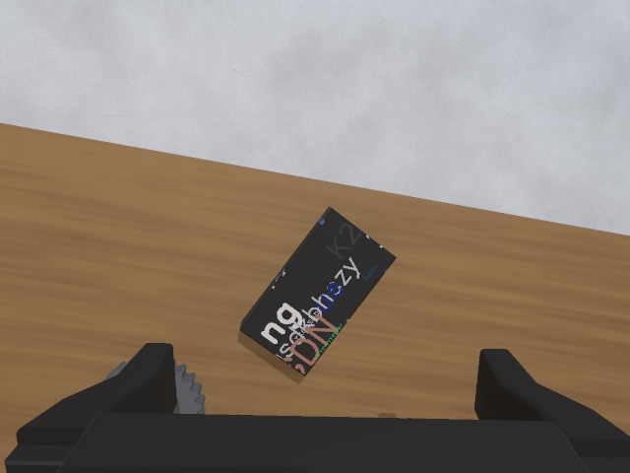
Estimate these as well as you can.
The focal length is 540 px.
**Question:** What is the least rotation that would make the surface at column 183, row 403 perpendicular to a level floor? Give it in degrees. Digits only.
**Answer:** 90

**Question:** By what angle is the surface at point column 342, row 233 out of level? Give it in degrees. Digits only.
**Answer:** 0

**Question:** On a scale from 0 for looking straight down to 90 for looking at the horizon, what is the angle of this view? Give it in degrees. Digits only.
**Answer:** 7

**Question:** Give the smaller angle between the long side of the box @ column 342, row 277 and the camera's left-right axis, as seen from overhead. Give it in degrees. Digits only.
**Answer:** 53

